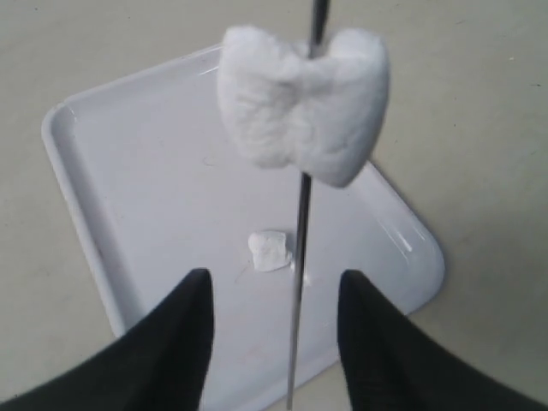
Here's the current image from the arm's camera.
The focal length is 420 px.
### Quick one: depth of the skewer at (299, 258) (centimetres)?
Around 26.6 centimetres.

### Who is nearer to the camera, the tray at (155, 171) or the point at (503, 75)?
That would be the tray at (155, 171).

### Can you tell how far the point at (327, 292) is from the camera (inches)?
Roughly 10.1 inches.

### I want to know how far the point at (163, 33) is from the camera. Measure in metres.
Somewhere near 0.374 metres.

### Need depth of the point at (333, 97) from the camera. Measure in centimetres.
The camera is 8.9 centimetres from the point at (333, 97).

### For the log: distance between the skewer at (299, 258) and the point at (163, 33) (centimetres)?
About 23.8 centimetres apart.

